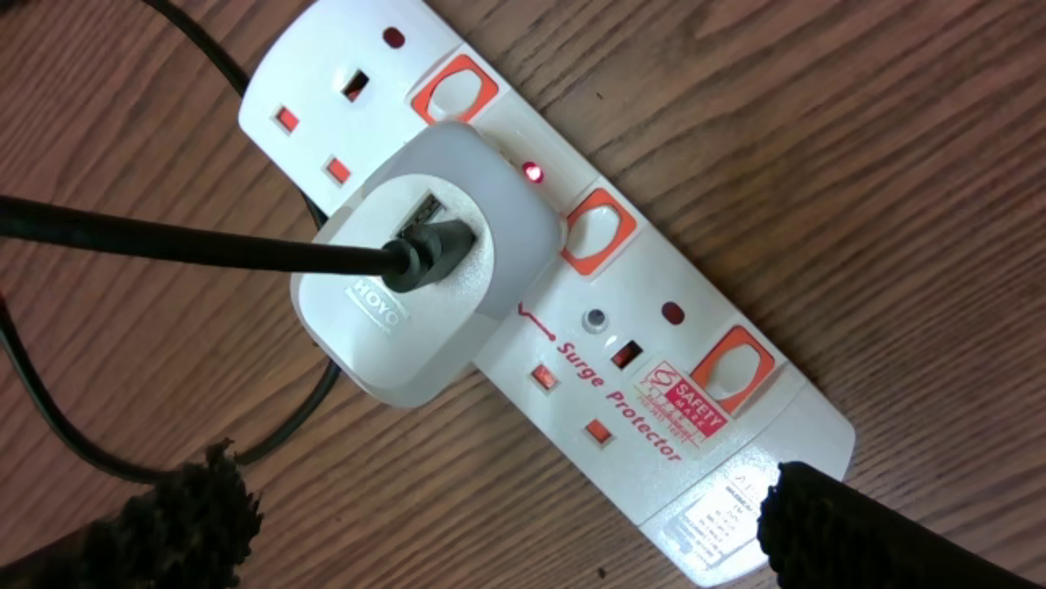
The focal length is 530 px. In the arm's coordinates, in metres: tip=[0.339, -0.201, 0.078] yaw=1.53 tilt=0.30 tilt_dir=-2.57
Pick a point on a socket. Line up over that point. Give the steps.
Socket: at (656, 360)
Going straight down, the gripper lands at: (555, 377)
Gap right in the image ≈ 0.028 m
Gap up in the image ≈ 0.007 m
Image right, in the arm's axes = (cos(yaw), sin(yaw)) = (cos(1.53), sin(1.53)) = (0.041, 0.999)
Image up, in the arm's axes = (-sin(yaw), cos(yaw)) = (-0.999, 0.041)
Move = gap right × image right + gap up × image up = 0.028 × (0.041, 0.999) + 0.007 × (-0.999, 0.041) = (-0.006, 0.028) m
Target = tip + move = (0.339, -0.201) + (-0.006, 0.028) = (0.333, -0.173) m
Distance to move = √((-0.006)² + 0.028²) = 0.029 m
Lined up before moving (within 0.02 m)? 0.029 ≥ 0.02, so no
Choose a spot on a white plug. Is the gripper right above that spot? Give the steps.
White plug: at (363, 337)
Going straight down, the gripper lands at: (555, 377)
Gap right in the image ≈ -0.042 m
Gap up in the image ≈ 0.018 m
Image right, in the arm's axes = (cos(yaw), sin(yaw)) = (cos(1.53), sin(1.53)) = (0.041, 0.999)
Image up, in the arm's axes = (-sin(yaw), cos(yaw)) = (-0.999, 0.041)
Move = gap right × image right + gap up × image up = -0.042 × (0.041, 0.999) + 0.018 × (-0.999, 0.041) = (-0.020, -0.041) m
Target = tip + move = (0.339, -0.201) + (-0.020, -0.041) = (0.319, -0.242) m
Distance to move = √((-0.020)² + (-0.041)²) = 0.046 m
Lined up (within 0.02 m)? 0.046 ≥ 0.02, so no
